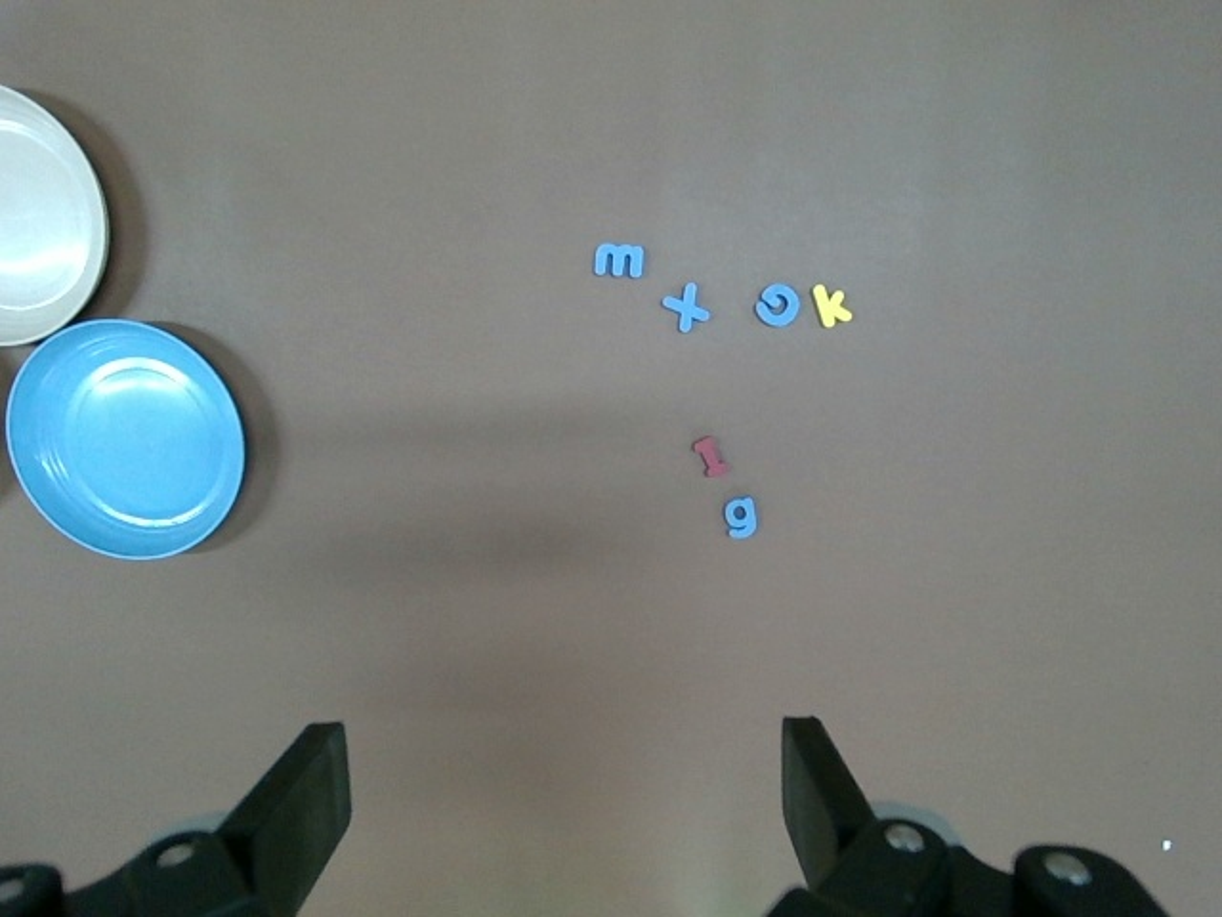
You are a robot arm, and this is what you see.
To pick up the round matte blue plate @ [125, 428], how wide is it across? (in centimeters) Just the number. 19.8
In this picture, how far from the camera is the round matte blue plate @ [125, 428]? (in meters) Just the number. 0.614
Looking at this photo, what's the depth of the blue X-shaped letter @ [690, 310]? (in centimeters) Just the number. 57.5
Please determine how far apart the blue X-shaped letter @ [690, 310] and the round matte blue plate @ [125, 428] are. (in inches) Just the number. 18.9
